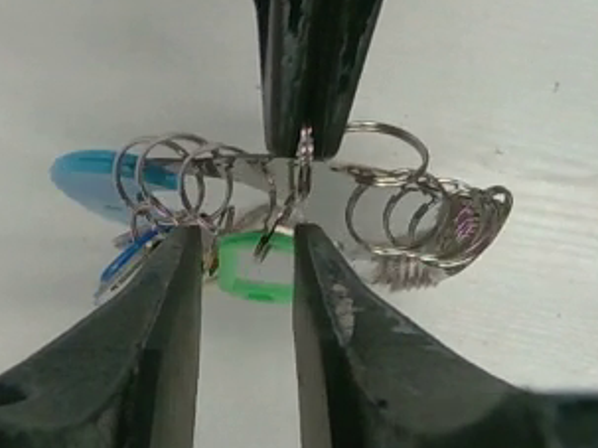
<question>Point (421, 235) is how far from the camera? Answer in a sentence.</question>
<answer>Point (421, 235) sits about 0.181 m away.</answer>
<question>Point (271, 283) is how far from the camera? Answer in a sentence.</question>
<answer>Point (271, 283) sits about 0.176 m away.</answer>
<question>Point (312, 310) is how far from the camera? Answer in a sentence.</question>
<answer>Point (312, 310) sits about 0.110 m away.</answer>
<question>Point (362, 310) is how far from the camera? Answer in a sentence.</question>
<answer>Point (362, 310) sits about 0.101 m away.</answer>
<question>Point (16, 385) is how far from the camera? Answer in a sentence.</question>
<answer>Point (16, 385) sits about 0.077 m away.</answer>
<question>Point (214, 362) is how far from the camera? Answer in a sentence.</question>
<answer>Point (214, 362) sits about 0.322 m away.</answer>
